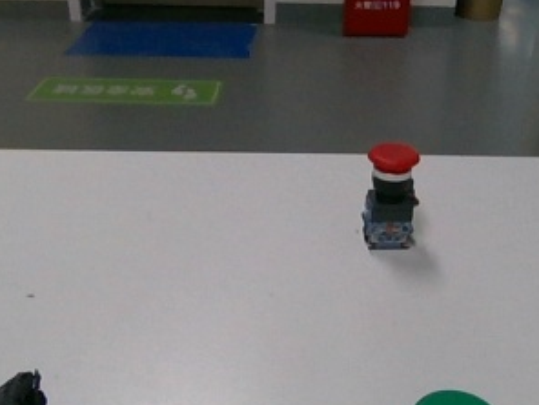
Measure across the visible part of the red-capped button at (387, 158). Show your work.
Physical size ≈ 3.7 cm
Edges: (368, 158), (419, 158)
Apparent size = 419 - 368 = 51 px
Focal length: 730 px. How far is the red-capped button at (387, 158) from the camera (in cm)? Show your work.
Distance from the camera = focal length × physical size / apparent size = 730 × 3.7 / 51 = 53.0 cm
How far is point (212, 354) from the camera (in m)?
0.451
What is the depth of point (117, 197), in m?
0.629
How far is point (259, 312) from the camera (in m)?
0.488
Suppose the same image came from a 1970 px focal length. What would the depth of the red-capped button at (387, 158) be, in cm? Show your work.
Distance from the camera = focal length × physical size / apparent size = 1970 × 3.7 / 51 = 142.9 cm
